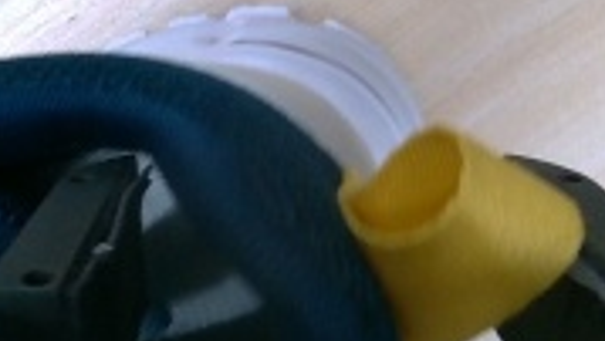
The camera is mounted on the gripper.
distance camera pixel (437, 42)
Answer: 18.3 centimetres
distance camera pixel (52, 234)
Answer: 8.1 centimetres
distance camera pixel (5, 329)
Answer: 7.0 centimetres
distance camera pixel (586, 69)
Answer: 19.1 centimetres
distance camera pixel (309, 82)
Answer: 16.9 centimetres
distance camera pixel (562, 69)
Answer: 18.9 centimetres
